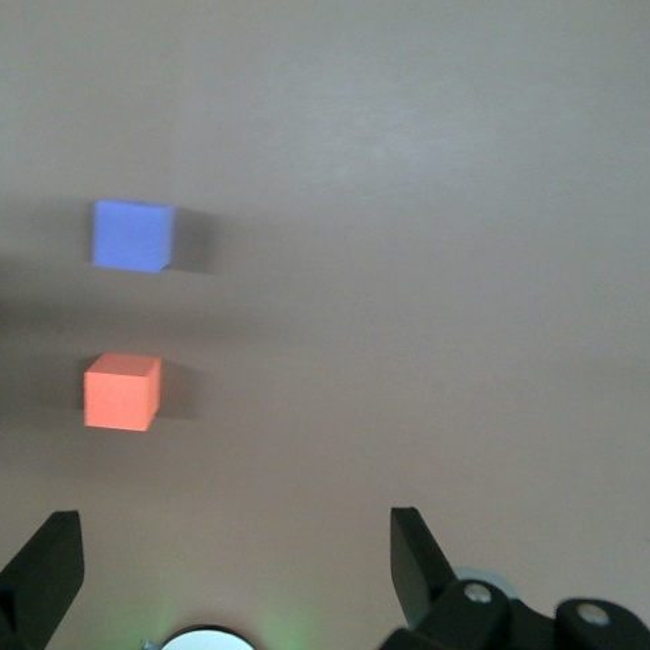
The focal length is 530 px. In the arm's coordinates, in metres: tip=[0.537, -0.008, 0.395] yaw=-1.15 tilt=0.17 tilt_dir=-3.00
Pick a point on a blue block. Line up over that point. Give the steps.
Blue block: at (134, 233)
Where the gripper would land: (275, 277)
Gap right in the picture ~ -0.127 m
Gap up in the picture ~ 0.054 m
Picture right, in the arm's axes = (cos(yaw), sin(yaw)) = (cos(-1.15), sin(-1.15)) = (0.408, -0.913)
Picture up, in the arm's axes = (-sin(yaw), cos(yaw)) = (0.913, 0.408)
Move = gap right * picture right + gap up * picture up = -0.127 * (0.408, -0.913) + 0.054 * (0.913, 0.408) = (-0.003, 0.138) m
Target = tip + move = (0.537, -0.008) + (-0.003, 0.138) = (0.534, 0.130) m
Length of the move = sqrt((-0.003)**2 + 0.138**2) = 0.138 m
Already lined up (within 0.02 m)? 0.138 >= 0.02, so no
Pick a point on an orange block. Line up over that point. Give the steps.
Orange block: at (122, 382)
Where the gripper would land: (275, 277)
Gap right in the picture ~ -0.153 m
Gap up in the picture ~ -0.094 m
Picture right, in the arm's axes = (cos(yaw), sin(yaw)) = (cos(-1.15), sin(-1.15)) = (0.408, -0.913)
Picture up, in the arm's axes = (-sin(yaw), cos(yaw)) = (0.913, 0.408)
Move = gap right * picture right + gap up * picture up = -0.153 * (0.408, -0.913) + (-0.094) * (0.913, 0.408) = (-0.148, 0.101) m
Target = tip + move = (0.537, -0.008) + (-0.148, 0.101) = (0.389, 0.093) m
Length of the move = sqrt((-0.148)**2 + 0.101**2) = 0.179 m
Already lined up (within 0.02 m)? 0.179 >= 0.02, so no
